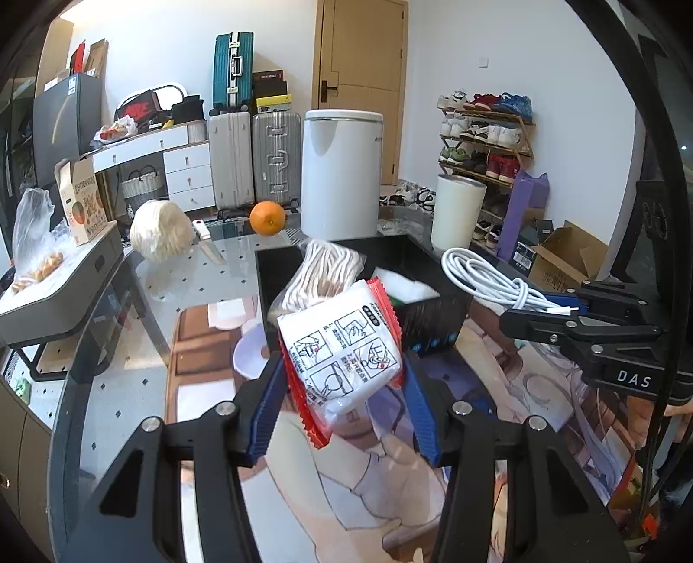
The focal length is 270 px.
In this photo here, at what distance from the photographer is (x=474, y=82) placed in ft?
4.50

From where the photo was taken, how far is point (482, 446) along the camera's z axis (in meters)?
0.06

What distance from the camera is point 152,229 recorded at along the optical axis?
328 millimetres

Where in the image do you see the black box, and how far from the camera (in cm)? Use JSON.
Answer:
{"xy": [433, 323], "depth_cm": 21.4}

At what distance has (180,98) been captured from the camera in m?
1.39

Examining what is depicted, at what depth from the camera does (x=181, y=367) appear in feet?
0.69

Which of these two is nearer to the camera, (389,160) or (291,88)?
(291,88)

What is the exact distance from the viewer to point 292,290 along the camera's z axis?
0.661 feet

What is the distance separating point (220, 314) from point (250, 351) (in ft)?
0.23

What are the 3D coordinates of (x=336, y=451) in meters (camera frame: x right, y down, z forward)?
(-0.006, 0.117, 0.164)

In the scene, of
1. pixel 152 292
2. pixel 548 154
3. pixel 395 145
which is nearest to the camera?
pixel 152 292

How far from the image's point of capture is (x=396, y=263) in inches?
12.42

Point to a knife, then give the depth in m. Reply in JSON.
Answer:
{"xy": [208, 242], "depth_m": 0.430}

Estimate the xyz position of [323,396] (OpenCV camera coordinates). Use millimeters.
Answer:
(-8, 43, 98)

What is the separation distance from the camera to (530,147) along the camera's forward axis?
113.6 cm

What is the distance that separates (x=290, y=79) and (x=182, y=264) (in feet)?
7.18

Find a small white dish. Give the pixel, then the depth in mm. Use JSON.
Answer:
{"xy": [251, 357], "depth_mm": 233}

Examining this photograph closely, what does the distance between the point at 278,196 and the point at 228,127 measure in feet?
2.13

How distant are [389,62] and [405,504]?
2911 mm

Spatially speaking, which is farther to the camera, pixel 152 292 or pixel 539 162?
pixel 539 162
